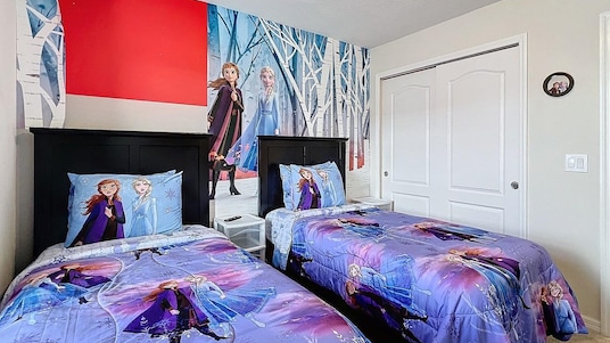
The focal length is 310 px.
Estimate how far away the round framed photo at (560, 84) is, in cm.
226.4
